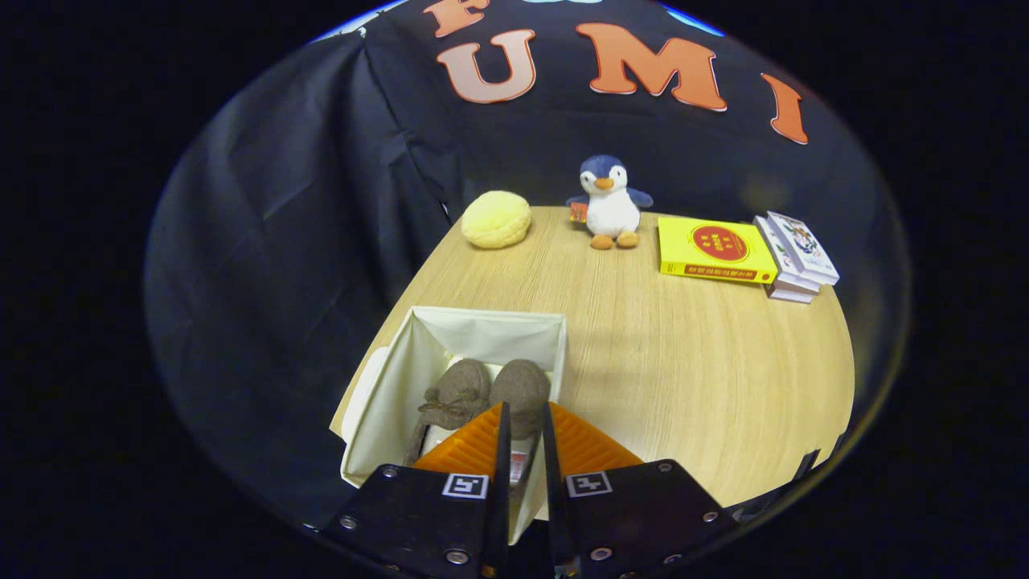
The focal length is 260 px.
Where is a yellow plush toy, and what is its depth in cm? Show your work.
Position in the image: (498, 215)
Opposite edges: (461, 219), (530, 219)
Size in pixels = 530 - 461 = 69 px
Real size ~ 15.8 cm
Depth = focal length * real size / size in pixels = 260 * 15.8 / 69 = 59.5 cm
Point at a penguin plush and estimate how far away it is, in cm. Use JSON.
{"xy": [612, 214], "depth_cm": 51.2}
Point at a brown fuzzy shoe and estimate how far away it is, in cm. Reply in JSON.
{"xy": [519, 388], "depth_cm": 29.7}
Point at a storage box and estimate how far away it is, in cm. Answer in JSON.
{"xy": [444, 334], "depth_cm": 32.9}
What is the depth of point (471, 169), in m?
0.847
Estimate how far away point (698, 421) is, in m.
0.283
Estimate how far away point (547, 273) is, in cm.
54.1
